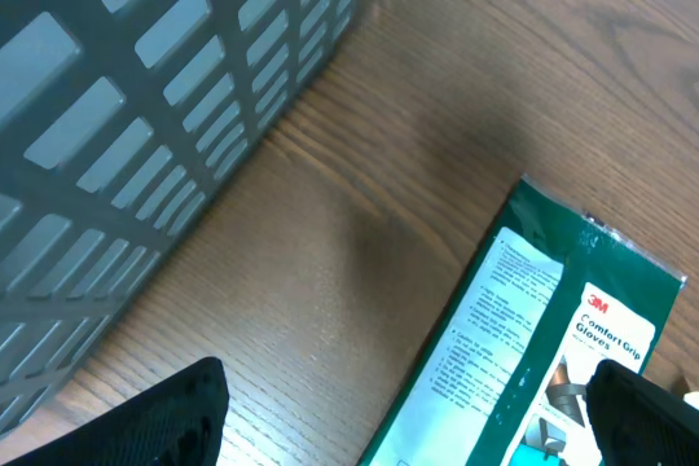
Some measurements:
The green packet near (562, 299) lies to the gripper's right.
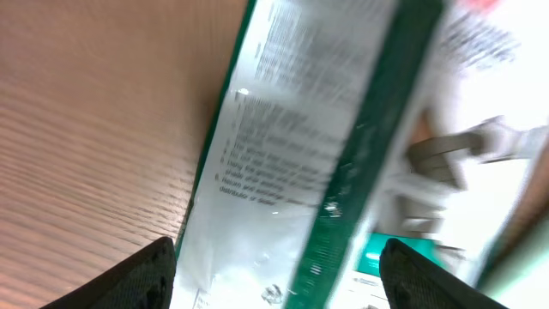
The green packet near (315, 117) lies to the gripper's right.
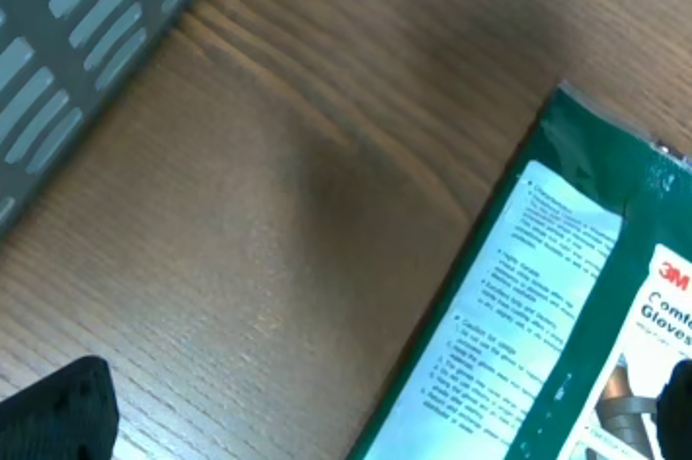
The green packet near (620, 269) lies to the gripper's right.
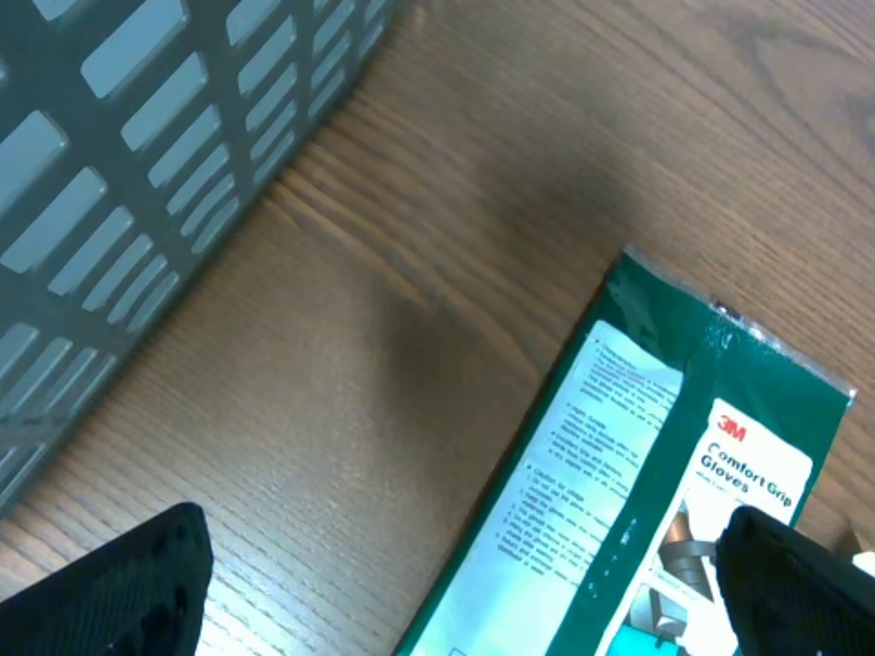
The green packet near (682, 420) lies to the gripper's right.
